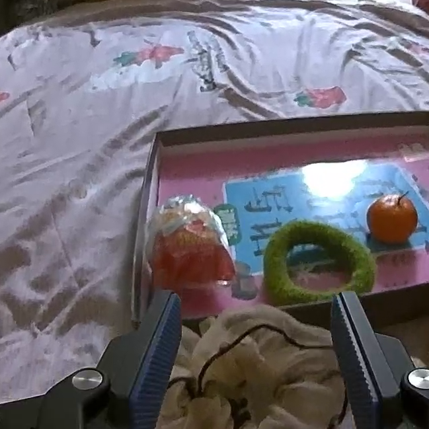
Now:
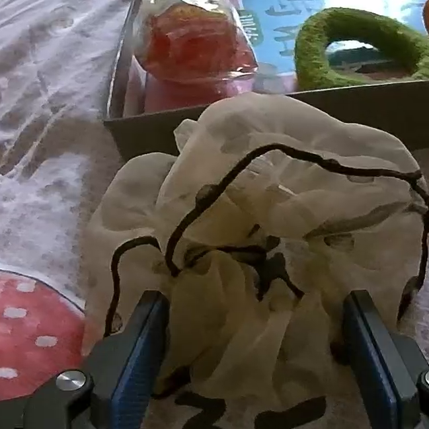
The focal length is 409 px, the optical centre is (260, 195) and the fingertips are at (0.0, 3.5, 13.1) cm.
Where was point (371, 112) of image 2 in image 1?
[313, 318]
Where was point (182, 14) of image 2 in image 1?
[183, 239]
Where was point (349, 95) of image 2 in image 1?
[299, 309]
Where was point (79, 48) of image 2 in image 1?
[94, 225]
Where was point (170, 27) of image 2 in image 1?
[175, 249]
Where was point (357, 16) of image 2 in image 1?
[312, 230]
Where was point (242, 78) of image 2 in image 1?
[225, 286]
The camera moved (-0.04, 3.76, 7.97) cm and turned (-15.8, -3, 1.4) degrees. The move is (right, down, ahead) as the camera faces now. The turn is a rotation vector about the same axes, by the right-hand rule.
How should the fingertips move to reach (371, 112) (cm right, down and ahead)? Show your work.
In image 1: (313, 318)
Lens distortion: too large to triangulate
Estimated depth ≈ 15.0 cm
Right of the camera ≈ 4.2 cm
Down from the camera ≈ -3.2 cm
Offset = (right, down, depth) - fingertips = (4.2, -3.2, 15.0) - (0.0, 3.5, 13.1) = (4.2, -6.7, 1.9) cm
Would the fingertips close on that exact spot? no
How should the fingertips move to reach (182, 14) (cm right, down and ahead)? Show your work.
In image 1: (183, 239)
Lens distortion: too large to triangulate
Estimated depth ≈ 16.2 cm
Right of the camera ≈ -3.3 cm
Down from the camera ≈ -7.8 cm
Offset = (right, down, depth) - fingertips = (-3.3, -7.8, 16.2) - (0.0, 3.5, 13.1) = (-3.3, -11.3, 3.1) cm
Would the fingertips close on that exact spot? no
